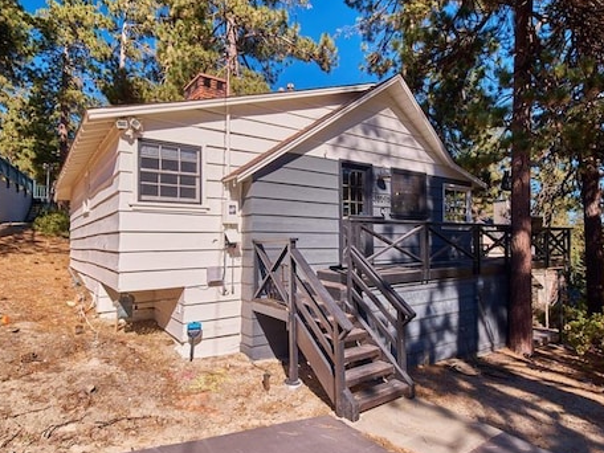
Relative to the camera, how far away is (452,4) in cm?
843

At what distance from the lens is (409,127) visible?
873 centimetres

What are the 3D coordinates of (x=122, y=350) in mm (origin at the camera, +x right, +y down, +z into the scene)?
(-2732, 1912, 6084)

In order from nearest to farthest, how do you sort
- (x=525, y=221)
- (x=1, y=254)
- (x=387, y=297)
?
1. (x=387, y=297)
2. (x=525, y=221)
3. (x=1, y=254)

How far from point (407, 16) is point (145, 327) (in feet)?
28.9

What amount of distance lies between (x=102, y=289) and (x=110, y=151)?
2798mm

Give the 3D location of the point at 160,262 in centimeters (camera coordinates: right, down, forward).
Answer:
(-209, 56, 594)

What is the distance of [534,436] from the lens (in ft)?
12.7

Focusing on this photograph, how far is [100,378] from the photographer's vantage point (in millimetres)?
5017

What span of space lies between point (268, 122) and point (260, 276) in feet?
9.13

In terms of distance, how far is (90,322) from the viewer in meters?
7.18

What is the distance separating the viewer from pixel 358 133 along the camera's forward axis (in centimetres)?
776

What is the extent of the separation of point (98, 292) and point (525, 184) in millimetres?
8940

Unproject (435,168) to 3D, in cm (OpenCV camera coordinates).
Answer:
(320, -136, 912)

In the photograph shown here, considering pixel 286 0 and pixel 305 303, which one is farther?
pixel 286 0

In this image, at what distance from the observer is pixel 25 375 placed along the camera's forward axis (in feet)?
16.0

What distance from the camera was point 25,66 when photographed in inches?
755

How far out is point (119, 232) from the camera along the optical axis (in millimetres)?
5683

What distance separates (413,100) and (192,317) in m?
6.18

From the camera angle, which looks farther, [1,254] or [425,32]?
[1,254]

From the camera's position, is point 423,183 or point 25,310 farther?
point 423,183

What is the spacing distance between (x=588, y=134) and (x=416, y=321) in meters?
4.61

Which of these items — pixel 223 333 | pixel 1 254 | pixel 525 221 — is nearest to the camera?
pixel 223 333
